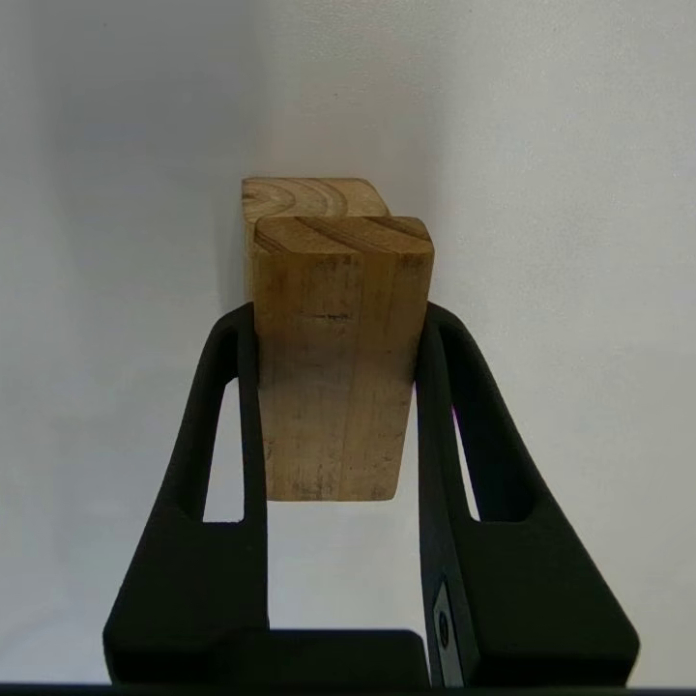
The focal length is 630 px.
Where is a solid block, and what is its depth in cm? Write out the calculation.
Location: (334, 386)
Edge pixels: (257, 339), (420, 339)
Apparent size = 420 − 257 = 163 px
Real size ≈ 3.1 cm
Distance = focal length × real size ÷ apparent size = 630 × 3.1 ÷ 163 = 12.0 cm
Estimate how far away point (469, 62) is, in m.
0.131
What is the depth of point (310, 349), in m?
0.119
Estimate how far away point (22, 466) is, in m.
0.177
